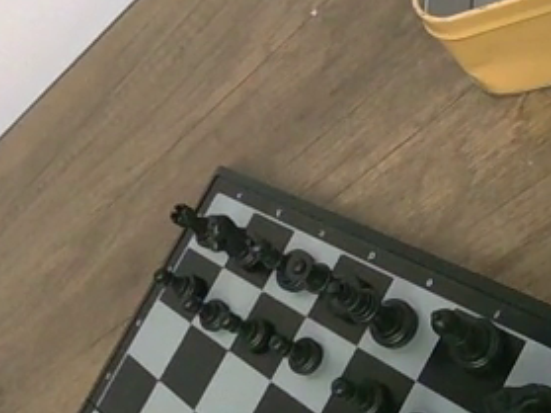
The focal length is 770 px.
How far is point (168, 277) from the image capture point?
0.379 meters

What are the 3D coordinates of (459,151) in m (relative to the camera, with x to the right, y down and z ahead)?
(0.082, -0.025, 0.344)

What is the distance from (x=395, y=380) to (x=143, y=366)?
146 millimetres

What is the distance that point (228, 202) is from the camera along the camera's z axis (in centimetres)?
40.1

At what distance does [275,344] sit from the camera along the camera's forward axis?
312 mm

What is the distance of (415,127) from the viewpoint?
36.5 cm

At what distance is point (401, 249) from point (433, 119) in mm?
74

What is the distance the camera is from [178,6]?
0.549 meters

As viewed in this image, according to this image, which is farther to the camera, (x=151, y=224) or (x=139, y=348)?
(x=151, y=224)

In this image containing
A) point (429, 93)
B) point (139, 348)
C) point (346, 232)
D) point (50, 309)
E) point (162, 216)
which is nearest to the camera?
point (346, 232)

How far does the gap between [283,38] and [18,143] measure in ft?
0.880

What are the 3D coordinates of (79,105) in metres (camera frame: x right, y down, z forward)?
(-0.147, -0.076, 0.578)

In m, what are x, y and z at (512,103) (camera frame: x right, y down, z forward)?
(0.104, -0.045, 0.337)

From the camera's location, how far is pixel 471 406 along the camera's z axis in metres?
0.273

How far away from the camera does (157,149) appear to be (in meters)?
0.490

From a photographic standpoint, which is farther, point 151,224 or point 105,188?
point 105,188

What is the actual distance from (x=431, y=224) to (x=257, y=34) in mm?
196

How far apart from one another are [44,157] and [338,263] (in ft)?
1.048

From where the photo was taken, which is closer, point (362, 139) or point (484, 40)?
point (484, 40)

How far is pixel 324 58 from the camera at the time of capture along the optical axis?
427 mm

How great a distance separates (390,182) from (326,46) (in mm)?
107

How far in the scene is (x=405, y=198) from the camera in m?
0.352

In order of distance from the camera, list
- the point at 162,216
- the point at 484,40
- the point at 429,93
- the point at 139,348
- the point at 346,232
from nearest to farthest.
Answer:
the point at 484,40
the point at 346,232
the point at 429,93
the point at 139,348
the point at 162,216
